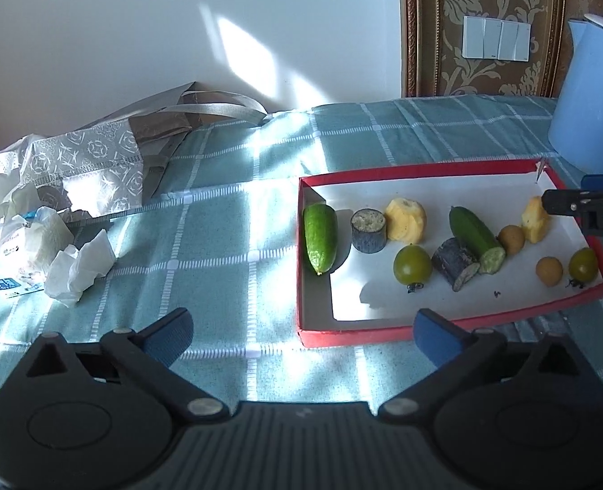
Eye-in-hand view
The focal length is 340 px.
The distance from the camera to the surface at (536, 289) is 264 mm.
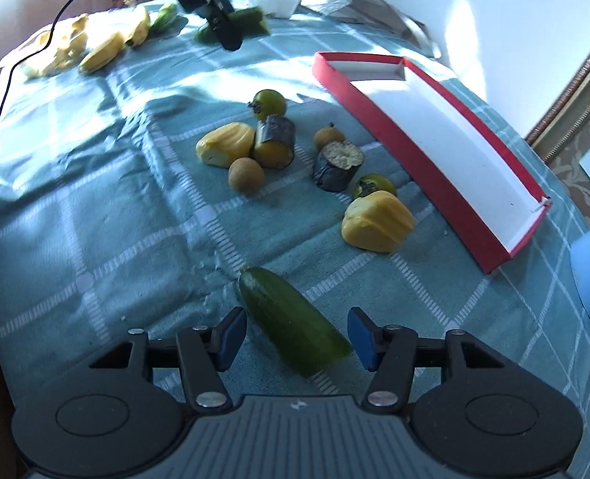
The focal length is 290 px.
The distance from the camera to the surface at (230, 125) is 225 mm.
